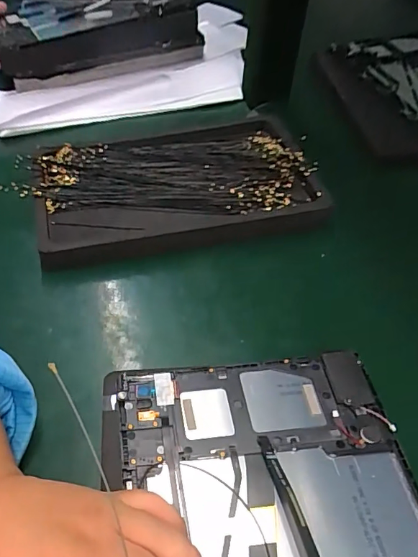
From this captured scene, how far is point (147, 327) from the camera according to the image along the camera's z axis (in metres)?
0.333

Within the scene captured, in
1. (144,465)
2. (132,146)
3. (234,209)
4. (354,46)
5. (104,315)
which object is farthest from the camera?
(354,46)

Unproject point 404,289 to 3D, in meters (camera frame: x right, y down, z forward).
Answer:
(0.143, 0.014, 0.370)

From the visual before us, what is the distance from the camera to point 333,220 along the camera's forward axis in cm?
40.4

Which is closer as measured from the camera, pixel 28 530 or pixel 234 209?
pixel 28 530

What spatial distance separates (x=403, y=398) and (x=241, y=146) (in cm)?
27.0

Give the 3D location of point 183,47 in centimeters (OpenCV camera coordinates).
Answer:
(-4.0, -27.3, 61.8)

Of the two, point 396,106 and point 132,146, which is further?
point 396,106

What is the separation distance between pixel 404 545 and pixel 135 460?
0.138 m

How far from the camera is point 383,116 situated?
53.1 centimetres

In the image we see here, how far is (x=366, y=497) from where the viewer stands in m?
0.227

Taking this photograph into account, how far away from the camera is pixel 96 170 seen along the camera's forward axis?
429 millimetres

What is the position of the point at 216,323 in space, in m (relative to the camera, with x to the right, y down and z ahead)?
(0.004, 0.035, 0.336)

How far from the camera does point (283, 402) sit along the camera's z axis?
0.264 metres

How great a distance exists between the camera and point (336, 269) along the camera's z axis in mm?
381

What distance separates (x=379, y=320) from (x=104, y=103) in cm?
37.9

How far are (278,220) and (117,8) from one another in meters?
0.399

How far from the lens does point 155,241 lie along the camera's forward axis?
14.67 inches

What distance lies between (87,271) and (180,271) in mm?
76

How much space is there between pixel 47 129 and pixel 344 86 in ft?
1.089

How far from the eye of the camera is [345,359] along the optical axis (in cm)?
28.3

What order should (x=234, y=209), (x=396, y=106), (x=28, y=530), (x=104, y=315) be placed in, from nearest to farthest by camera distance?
(x=28, y=530)
(x=104, y=315)
(x=234, y=209)
(x=396, y=106)

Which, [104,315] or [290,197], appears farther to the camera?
[290,197]
